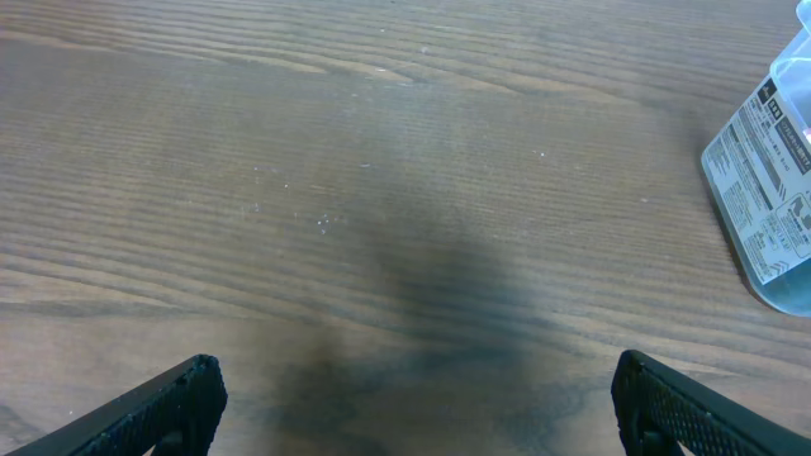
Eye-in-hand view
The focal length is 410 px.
The left/right displacement of the container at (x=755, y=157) relative to the tool tip is 178 millimetres right.
To aim directly at the container, the end effector must shift, in its own camera frame, up.
Counting only the direction the gripper points, the container is ahead of the jaw tips by 133 millimetres.
